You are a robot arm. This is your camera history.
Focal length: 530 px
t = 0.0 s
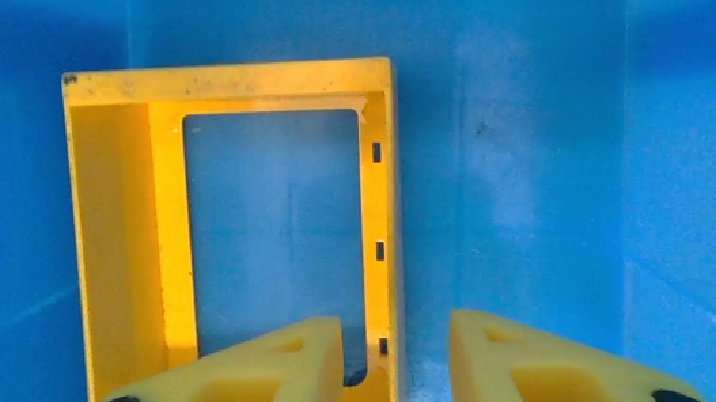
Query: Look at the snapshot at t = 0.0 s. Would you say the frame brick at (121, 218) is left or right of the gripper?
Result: left
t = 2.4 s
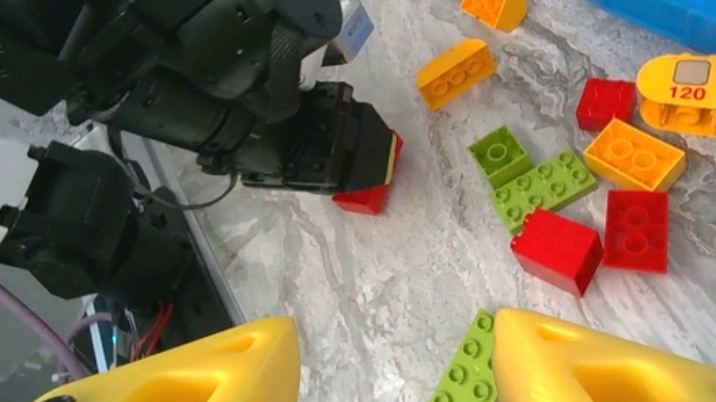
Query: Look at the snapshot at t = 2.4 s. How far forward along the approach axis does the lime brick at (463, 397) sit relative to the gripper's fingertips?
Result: 5.0 inches
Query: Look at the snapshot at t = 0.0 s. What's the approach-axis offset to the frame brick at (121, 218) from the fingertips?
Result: 1.2 inches
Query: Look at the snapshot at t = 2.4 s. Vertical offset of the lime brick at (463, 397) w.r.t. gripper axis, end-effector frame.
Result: down by 7.0 inches
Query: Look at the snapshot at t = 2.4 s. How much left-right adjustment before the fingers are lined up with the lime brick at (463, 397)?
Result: right by 1.6 inches
